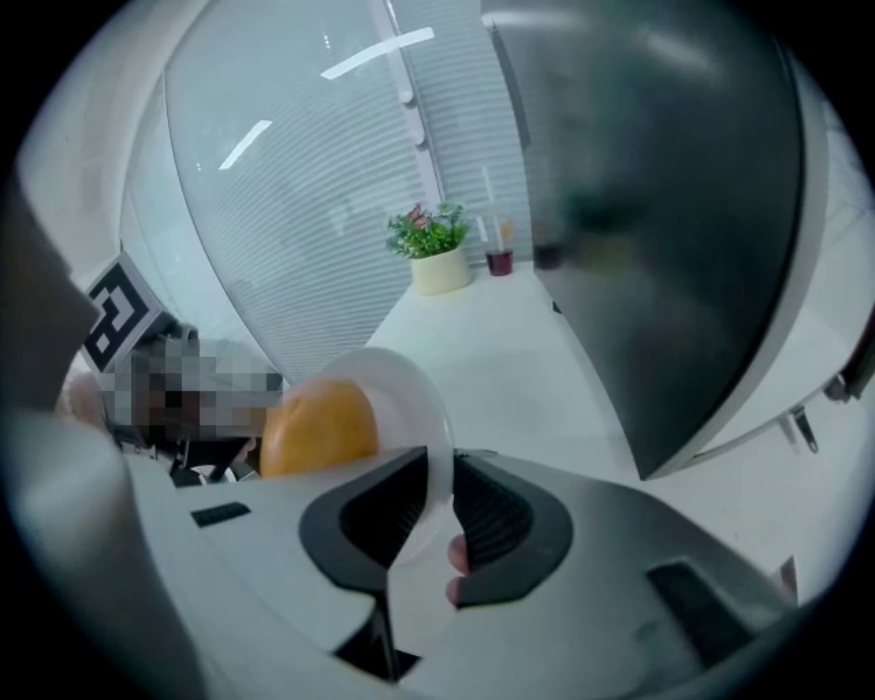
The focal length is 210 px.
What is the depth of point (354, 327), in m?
0.733
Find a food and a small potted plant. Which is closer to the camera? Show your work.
Food: at (295, 440), depth ≈ 9.5 cm
Small potted plant: at (427, 239), depth ≈ 37.4 cm
Comparison: 9.5 < 37.4
Closer: food
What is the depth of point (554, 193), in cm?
16.2
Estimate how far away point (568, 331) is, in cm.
22.8
